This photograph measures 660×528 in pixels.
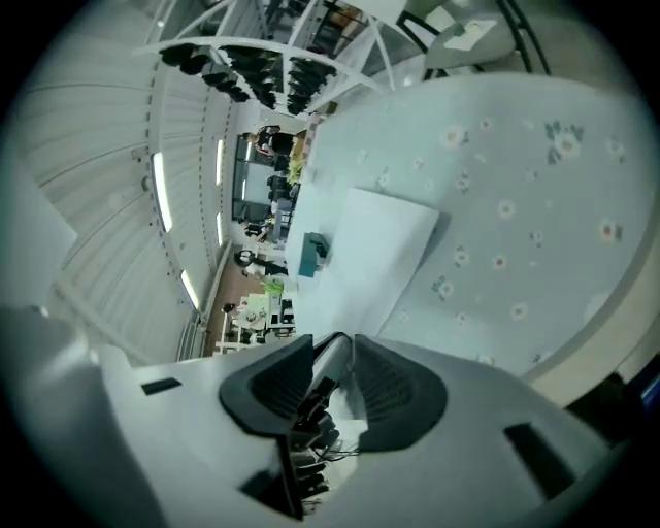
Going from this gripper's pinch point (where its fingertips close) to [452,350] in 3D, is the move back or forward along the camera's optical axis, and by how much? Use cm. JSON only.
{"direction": "back", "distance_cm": 2.2}

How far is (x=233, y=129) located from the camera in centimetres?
375.1

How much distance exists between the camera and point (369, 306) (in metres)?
0.175

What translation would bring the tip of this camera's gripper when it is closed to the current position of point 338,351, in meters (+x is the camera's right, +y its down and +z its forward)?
(0.015, 0.059, 0.066)

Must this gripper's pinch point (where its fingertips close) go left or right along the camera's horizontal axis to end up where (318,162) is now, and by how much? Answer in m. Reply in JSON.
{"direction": "left", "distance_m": 0.038}

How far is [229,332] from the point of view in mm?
3466

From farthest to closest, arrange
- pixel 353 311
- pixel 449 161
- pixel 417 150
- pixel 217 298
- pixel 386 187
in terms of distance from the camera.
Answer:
pixel 217 298, pixel 353 311, pixel 386 187, pixel 417 150, pixel 449 161

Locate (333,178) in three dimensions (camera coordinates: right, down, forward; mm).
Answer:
(3, -174, 313)

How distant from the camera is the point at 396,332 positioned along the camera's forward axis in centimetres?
13.4

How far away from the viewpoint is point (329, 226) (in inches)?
12.19

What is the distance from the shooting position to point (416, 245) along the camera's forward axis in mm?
125

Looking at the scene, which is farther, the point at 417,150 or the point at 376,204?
the point at 376,204

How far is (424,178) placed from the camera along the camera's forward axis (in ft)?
0.385

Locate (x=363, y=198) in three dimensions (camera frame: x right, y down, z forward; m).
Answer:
(0.043, -0.085, 0.205)

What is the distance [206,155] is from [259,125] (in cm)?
197.8

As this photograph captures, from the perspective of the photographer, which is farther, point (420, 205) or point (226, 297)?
point (226, 297)

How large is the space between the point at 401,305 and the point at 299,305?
392mm

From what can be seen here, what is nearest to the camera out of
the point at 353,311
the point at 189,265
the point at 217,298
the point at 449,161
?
the point at 449,161

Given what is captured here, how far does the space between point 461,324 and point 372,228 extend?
0.134 metres

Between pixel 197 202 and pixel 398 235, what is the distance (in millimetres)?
5068

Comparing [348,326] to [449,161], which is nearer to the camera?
[449,161]

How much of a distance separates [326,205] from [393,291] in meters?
0.257

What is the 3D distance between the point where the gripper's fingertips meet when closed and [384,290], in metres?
0.082

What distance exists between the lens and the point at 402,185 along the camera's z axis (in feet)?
0.462

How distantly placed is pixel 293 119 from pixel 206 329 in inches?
268.42

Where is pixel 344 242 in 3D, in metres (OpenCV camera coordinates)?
(0.020, -0.026, 0.242)

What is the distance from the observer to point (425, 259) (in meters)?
0.116
